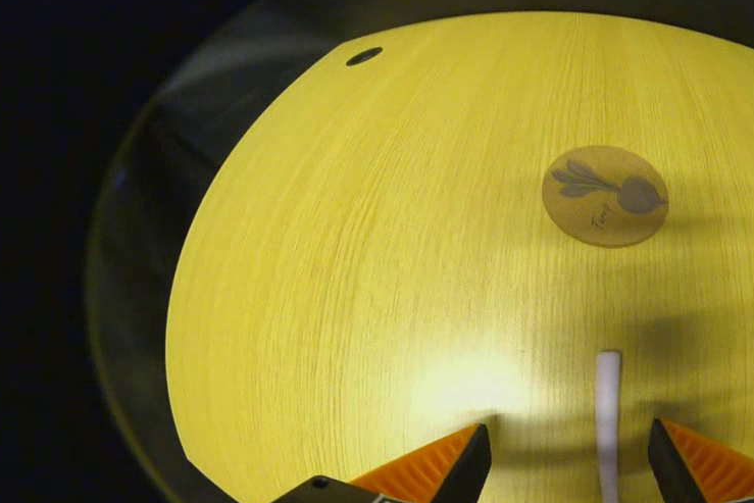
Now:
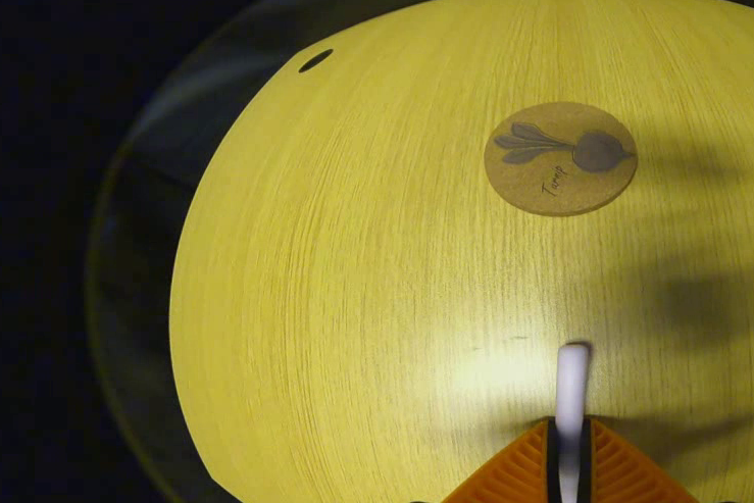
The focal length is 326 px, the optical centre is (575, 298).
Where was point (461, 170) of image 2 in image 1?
[521, 195]
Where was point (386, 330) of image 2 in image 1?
[435, 327]
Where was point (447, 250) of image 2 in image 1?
[503, 263]
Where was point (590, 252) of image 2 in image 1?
[625, 278]
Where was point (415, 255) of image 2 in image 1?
[473, 264]
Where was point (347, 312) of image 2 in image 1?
[396, 307]
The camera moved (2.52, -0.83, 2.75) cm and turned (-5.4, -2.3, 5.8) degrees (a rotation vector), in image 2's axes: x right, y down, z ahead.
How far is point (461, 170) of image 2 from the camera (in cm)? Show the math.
In image 1: (521, 195)
Lens distortion: too large to triangulate
Estimated depth ≈ 14.4 cm
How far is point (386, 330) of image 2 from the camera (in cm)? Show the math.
In image 1: (435, 327)
Lens distortion: too large to triangulate
Estimated depth ≈ 13.8 cm
